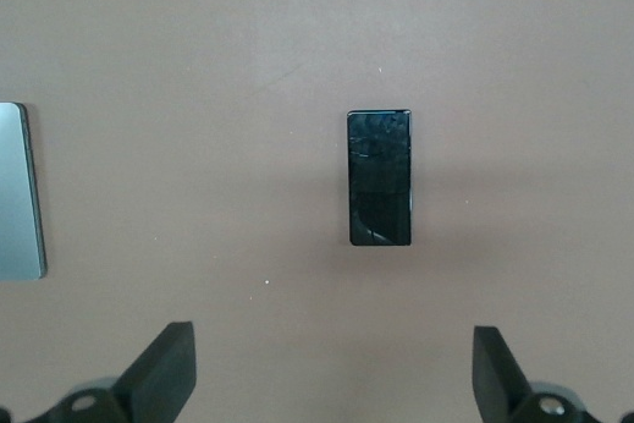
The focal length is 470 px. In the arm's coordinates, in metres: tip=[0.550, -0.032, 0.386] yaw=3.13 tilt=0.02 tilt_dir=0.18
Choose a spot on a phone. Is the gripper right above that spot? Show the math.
Phone: pixel (380, 177)
Where the gripper would land: (363, 176)
Gap right in the picture ≈ 0.020 m
Gap up in the picture ≈ -0.002 m
Picture right, in the arm's axes = (cos(yaw), sin(yaw)) = (cos(3.13), sin(3.13)) = (-1.000, 0.012)
Picture up, in the arm's axes = (-sin(yaw), cos(yaw)) = (-0.012, -1.000)
Move = gap right × picture right + gap up × picture up = 0.020 × (-1.000, 0.012) + (-0.002) × (-0.012, -1.000) = (-0.020, 0.002) m
Goal = tip + move = (0.550, -0.032) + (-0.020, 0.002) = (0.530, -0.030) m
Length of the move = √((-0.020)² + 0.002²) = 0.02010 m
Lined up (within 0.02 m)? 0.02010 ≥ 0.02, so no
